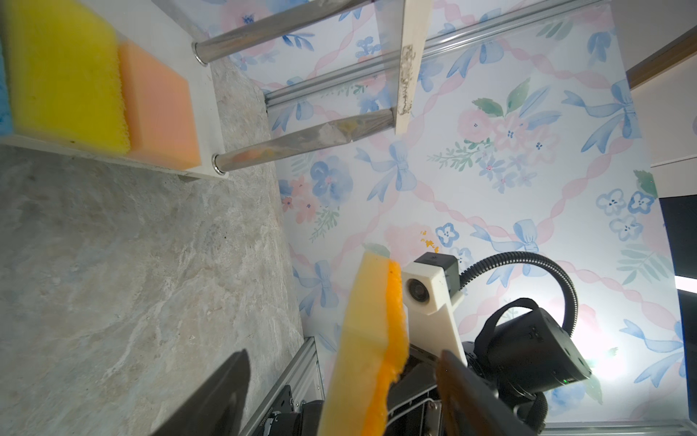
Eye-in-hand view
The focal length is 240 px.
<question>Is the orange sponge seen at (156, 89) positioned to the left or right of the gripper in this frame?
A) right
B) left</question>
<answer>B) left</answer>
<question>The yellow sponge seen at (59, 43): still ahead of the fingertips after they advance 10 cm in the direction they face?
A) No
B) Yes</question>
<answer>B) Yes</answer>
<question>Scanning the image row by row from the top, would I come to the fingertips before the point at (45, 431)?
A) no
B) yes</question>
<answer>B) yes</answer>
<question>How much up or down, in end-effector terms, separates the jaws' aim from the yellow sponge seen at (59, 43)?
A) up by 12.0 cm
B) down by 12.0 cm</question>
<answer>A) up by 12.0 cm</answer>
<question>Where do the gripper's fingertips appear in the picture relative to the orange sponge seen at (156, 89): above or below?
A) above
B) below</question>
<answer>B) below</answer>
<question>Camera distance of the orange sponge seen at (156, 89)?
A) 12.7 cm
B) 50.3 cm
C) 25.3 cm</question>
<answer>C) 25.3 cm</answer>
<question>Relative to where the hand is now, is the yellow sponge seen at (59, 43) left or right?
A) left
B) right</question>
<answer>A) left</answer>
